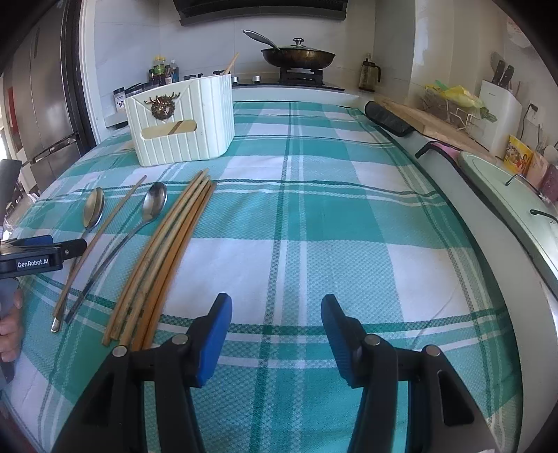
Is the camera more than 220 mm away from the spot at pixel <298, 119>? Answer yes or no. yes
How much farther from the viewer is the spot at pixel <443, 277> than the spot at pixel <167, 404> in millimeters? Tell me briefly. The spot at pixel <443, 277> sits 107 mm further back.
Distance from camera: which is greater, the spot at pixel <313, 75> or the spot at pixel <436, 215>? Tell me briefly. My answer is the spot at pixel <313, 75>.
